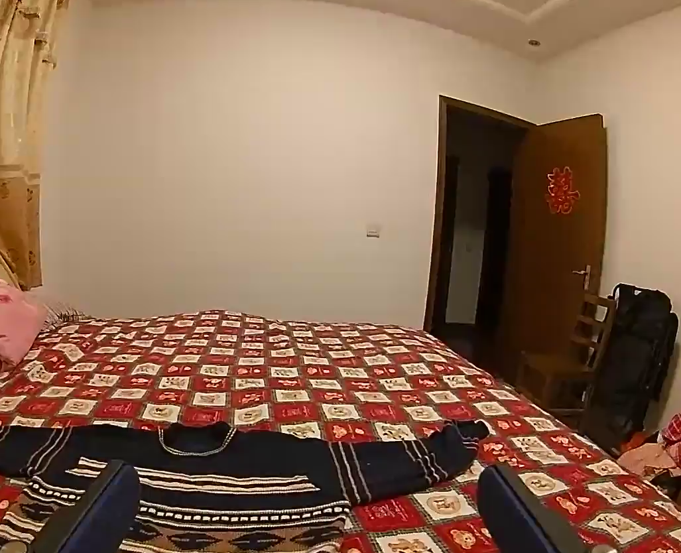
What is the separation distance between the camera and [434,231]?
2.77 meters

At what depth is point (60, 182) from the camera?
196.6 cm

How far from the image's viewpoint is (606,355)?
1942 millimetres

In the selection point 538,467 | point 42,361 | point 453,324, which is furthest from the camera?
point 453,324

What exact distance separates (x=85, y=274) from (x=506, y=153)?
3566mm

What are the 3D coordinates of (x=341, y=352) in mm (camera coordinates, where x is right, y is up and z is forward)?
(5, -248, 1320)

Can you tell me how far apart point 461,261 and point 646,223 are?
2588 millimetres

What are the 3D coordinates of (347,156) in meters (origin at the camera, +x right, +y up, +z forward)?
(0.051, 0.777, 2.561)

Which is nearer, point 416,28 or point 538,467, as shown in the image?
point 538,467

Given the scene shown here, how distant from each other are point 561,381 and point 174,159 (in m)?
2.60

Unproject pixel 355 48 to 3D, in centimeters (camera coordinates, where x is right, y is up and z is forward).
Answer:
(12.8, 158.2, 249.6)

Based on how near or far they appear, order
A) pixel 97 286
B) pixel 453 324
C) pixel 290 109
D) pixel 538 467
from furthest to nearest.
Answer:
1. pixel 453 324
2. pixel 290 109
3. pixel 97 286
4. pixel 538 467

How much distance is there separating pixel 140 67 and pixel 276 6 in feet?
3.21

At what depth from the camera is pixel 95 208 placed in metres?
2.09

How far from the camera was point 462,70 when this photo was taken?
2697mm

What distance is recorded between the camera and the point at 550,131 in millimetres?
2617

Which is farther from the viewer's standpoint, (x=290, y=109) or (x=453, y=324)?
(x=453, y=324)

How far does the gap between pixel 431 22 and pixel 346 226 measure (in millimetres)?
1770

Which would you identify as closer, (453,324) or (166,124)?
(166,124)

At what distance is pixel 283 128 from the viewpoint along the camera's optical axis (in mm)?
2427

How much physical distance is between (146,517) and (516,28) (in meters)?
3.46

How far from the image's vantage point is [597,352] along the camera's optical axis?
6.578 feet

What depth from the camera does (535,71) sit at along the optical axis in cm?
283.4
